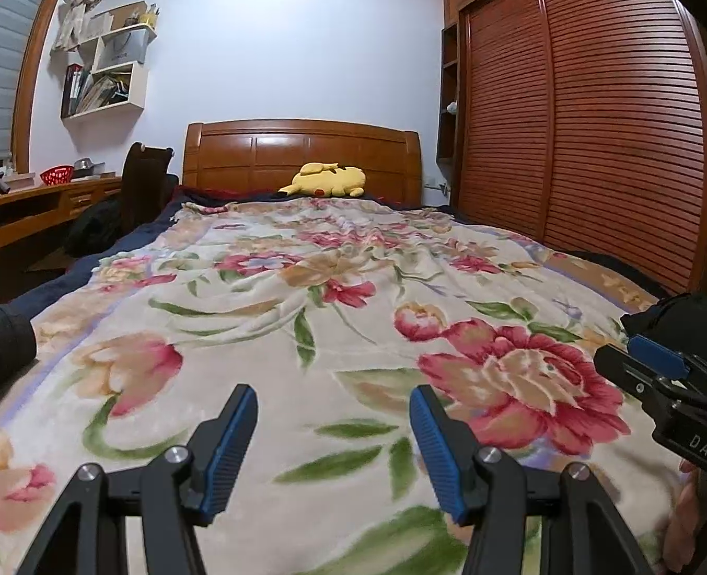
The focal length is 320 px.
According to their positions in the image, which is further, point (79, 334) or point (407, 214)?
point (407, 214)

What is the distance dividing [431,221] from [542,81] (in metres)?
0.858

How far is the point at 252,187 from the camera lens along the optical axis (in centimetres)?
172.1

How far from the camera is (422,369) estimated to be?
33.3 cm

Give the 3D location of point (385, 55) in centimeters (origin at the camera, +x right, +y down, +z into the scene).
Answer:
(24.2, -157.6, 175.9)

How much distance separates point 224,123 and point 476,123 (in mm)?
1461

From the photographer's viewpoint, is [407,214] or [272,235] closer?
[272,235]

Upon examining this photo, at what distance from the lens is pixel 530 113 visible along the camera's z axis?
107.9cm

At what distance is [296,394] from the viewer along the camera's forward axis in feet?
0.905

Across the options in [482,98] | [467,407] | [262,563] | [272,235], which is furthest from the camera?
[482,98]

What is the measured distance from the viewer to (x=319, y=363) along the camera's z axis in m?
0.331

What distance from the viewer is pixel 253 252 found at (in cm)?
74.0

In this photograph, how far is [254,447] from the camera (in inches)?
8.22

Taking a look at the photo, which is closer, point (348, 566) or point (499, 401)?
point (348, 566)

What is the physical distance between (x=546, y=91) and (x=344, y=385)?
1.374 m

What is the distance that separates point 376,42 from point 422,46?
341 millimetres

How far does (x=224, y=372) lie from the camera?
29.0 cm

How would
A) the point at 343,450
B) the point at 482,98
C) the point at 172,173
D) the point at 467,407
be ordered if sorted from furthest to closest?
the point at 172,173
the point at 482,98
the point at 467,407
the point at 343,450

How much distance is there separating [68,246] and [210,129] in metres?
1.118

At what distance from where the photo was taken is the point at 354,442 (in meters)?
0.225

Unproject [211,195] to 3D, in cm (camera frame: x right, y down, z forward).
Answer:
(-70.6, -47.5, 145.8)

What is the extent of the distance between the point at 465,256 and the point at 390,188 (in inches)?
48.73

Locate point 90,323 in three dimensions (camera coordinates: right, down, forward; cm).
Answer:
(-37.4, 4.4, 34.2)
